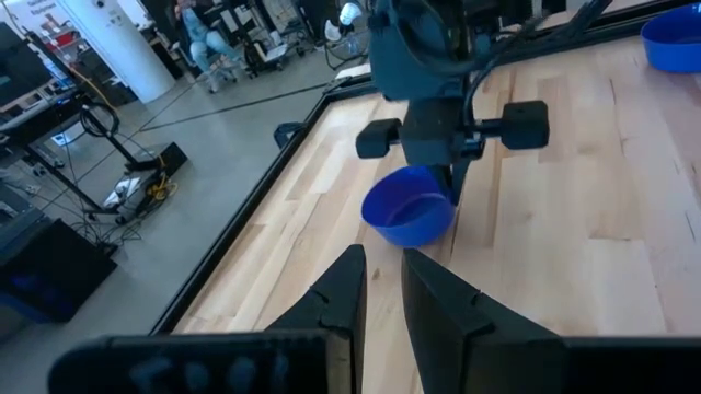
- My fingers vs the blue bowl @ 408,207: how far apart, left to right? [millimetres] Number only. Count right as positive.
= +60
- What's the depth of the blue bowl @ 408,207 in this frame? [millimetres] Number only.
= 467
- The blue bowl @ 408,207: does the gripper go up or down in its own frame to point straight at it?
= down
